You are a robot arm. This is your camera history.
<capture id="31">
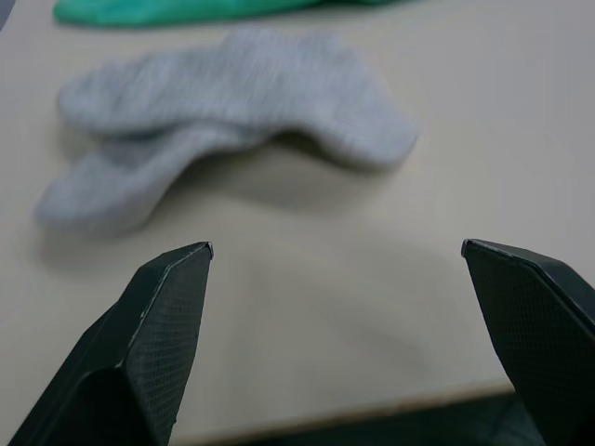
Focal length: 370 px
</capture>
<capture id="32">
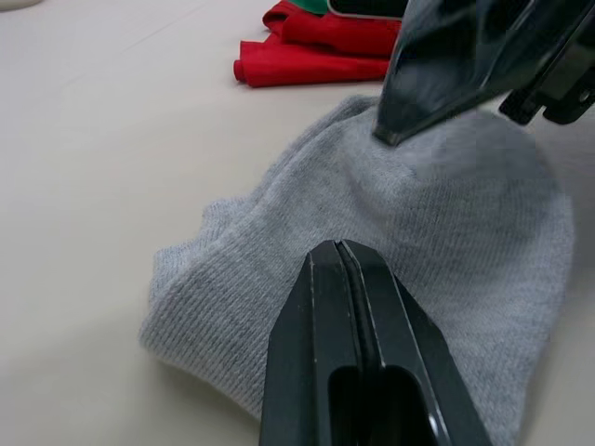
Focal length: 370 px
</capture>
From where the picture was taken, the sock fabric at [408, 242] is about 97 mm away.
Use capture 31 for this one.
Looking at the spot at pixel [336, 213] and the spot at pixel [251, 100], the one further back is the spot at pixel [251, 100].
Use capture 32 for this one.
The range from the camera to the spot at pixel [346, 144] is 130 mm.
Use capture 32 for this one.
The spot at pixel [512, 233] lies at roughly 96 mm from the camera.
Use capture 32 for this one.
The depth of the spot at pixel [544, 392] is 80 mm.
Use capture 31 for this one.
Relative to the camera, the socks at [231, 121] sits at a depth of 159 mm.
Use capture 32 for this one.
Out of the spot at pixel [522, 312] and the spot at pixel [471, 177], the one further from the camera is the spot at pixel [471, 177].
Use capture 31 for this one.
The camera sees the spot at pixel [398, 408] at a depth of 97 mm.
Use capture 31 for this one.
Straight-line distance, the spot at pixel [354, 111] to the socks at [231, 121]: 57 mm.
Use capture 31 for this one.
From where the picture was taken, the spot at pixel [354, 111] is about 171 mm away.
